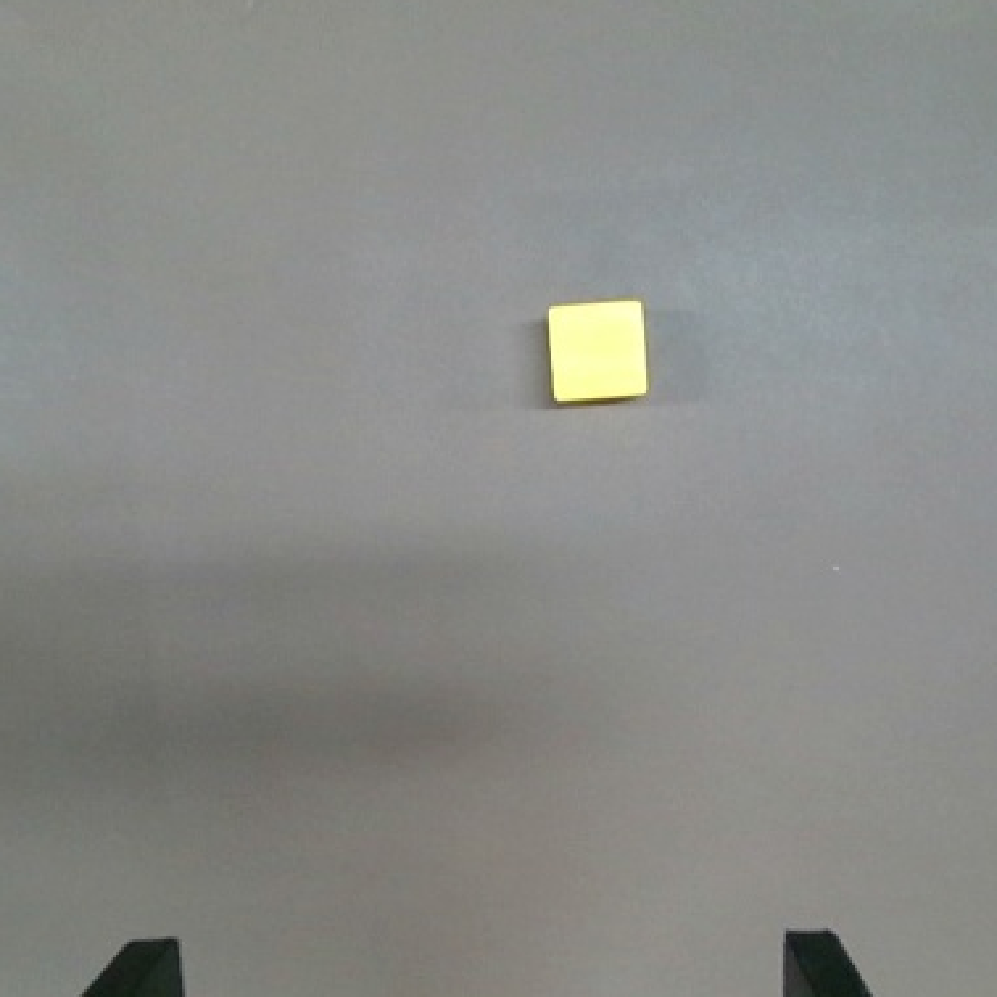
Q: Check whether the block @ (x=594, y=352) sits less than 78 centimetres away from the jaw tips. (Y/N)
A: Y
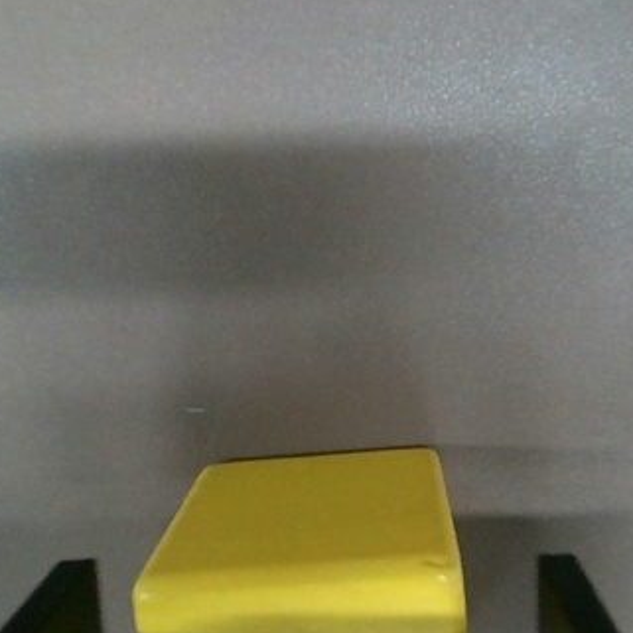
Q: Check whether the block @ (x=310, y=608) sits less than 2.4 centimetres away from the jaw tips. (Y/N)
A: N
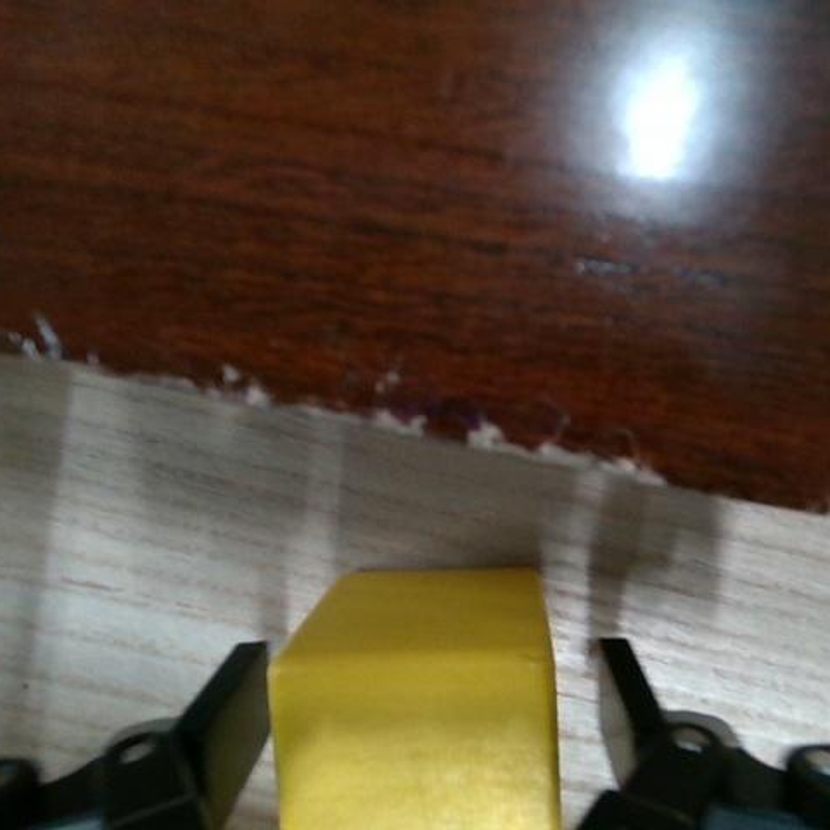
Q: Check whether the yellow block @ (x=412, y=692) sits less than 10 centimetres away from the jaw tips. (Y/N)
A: Y
